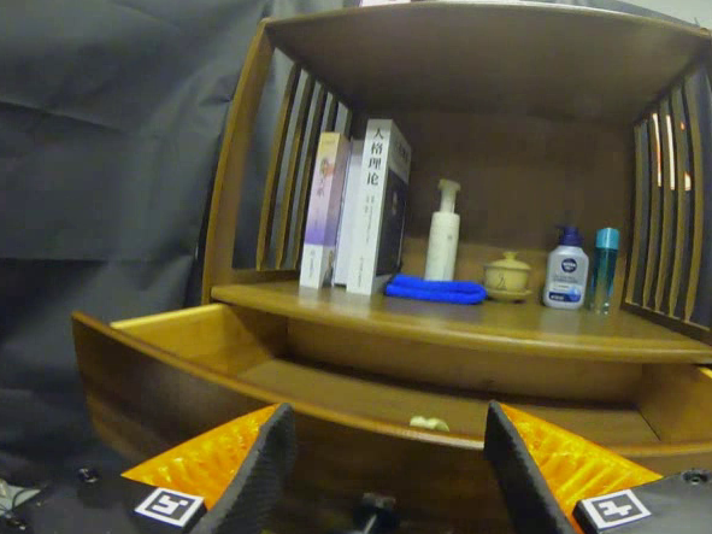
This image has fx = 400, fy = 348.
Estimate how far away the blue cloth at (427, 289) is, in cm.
54.3
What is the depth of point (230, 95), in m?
1.034
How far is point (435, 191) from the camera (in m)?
0.697
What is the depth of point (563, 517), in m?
0.064
